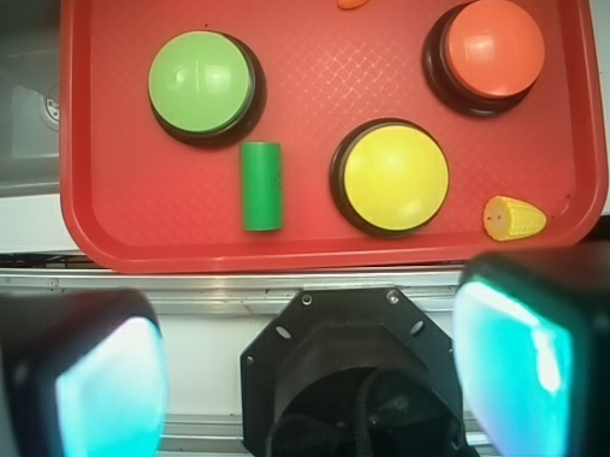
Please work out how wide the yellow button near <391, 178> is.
7.4 cm.
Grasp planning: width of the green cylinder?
2.8 cm.
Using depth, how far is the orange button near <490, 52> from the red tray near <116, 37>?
28.4 cm.
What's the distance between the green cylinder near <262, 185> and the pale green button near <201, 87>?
8.3 cm.
